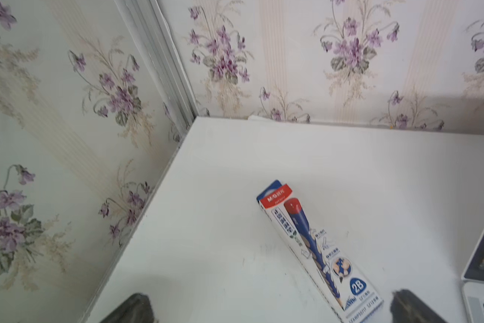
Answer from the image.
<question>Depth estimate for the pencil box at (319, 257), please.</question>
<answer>The camera is 299 mm from the pencil box at (319, 257).</answer>
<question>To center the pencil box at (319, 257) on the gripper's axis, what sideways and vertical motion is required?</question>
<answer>In gripper coordinates, pointing the fingers straight at the pencil box at (319, 257) calls for a shift of 56 mm to the right and 143 mm down.</answer>
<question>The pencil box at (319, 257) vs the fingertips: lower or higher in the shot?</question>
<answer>In the shot, the pencil box at (319, 257) appears higher than the fingertips.</answer>
